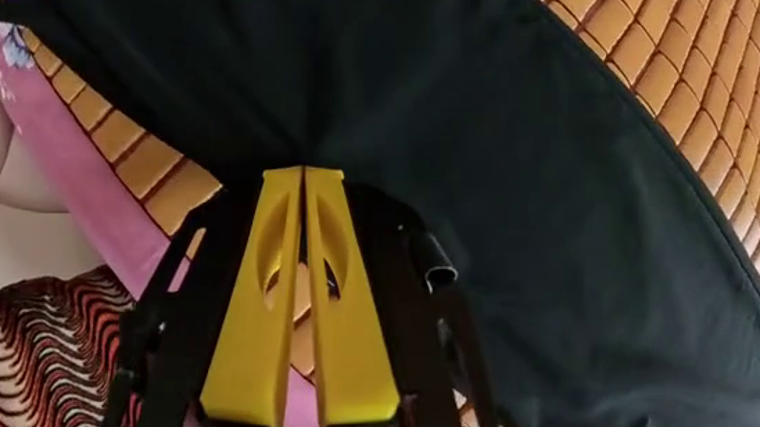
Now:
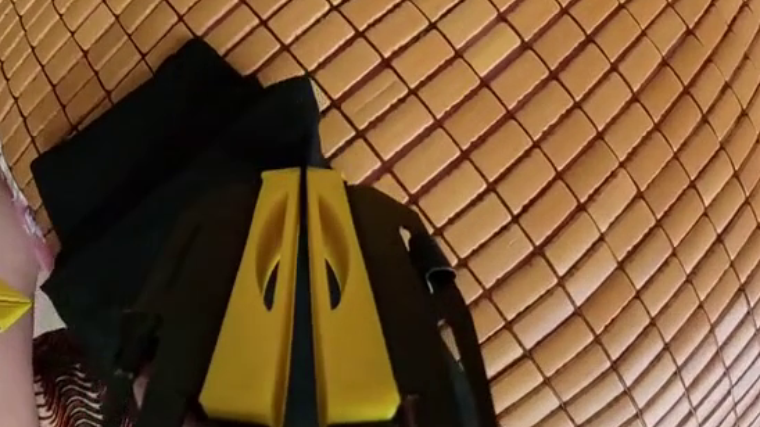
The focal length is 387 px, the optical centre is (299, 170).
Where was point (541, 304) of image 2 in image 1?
[627, 40]
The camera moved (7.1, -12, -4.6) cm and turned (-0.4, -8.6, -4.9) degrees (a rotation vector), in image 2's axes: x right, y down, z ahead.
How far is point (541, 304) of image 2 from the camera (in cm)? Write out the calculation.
In image 1: (627, 40)
Lens distortion: too large to triangulate
Estimated depth ~ 16.8 cm
